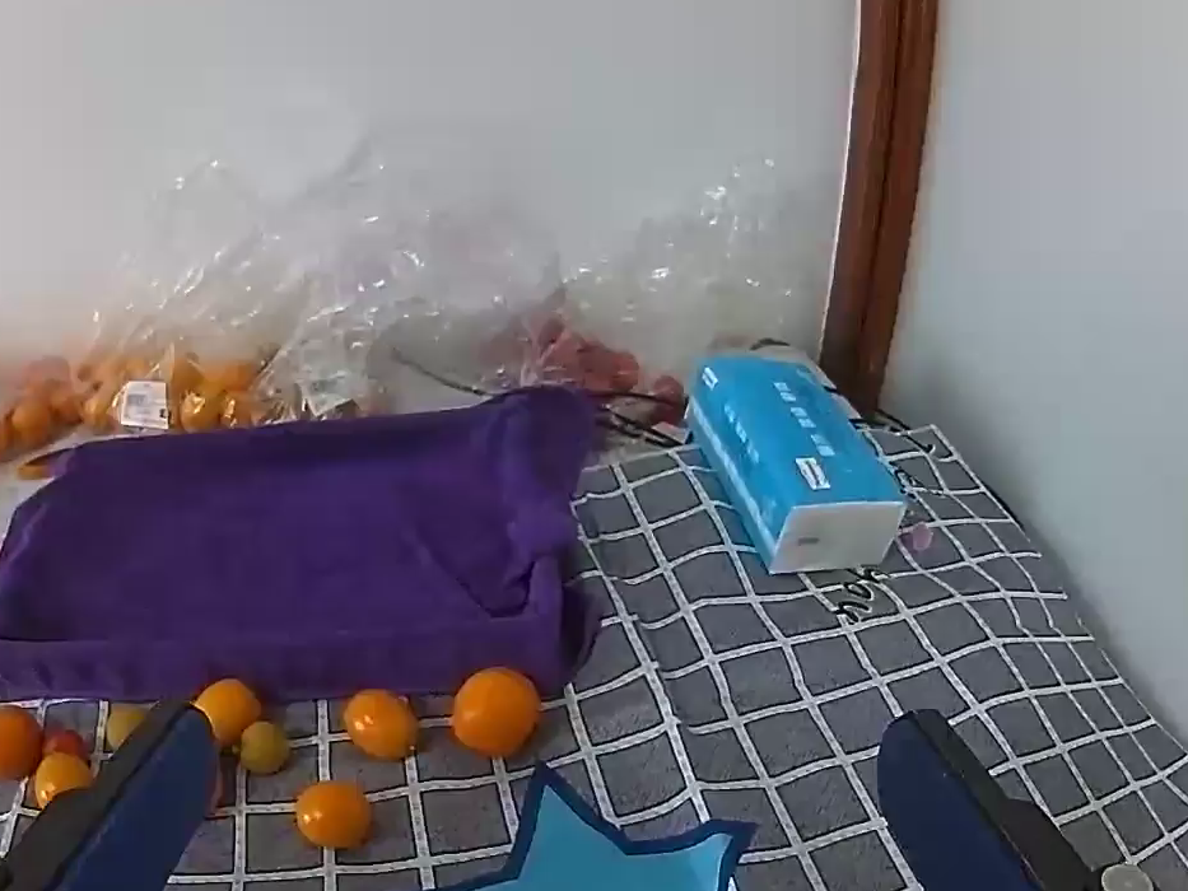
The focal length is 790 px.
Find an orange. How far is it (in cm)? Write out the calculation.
Position in the image: (499, 701)
Opposite edges: (485, 753), (506, 668)
Span in the image = sqrt((506 - 485)^2 + (753 - 668)^2) = 88 px
Physical span ≈ 4.1 cm
Depth = focal length * physical span / span in the image = 790 * 4.1 / 88 = 36.8 cm
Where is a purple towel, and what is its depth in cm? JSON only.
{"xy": [357, 553], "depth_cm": 46.4}
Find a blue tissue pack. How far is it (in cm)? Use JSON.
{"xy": [818, 495], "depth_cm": 41.9}
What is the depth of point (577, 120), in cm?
59.7
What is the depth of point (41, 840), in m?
0.068
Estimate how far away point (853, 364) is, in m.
0.726
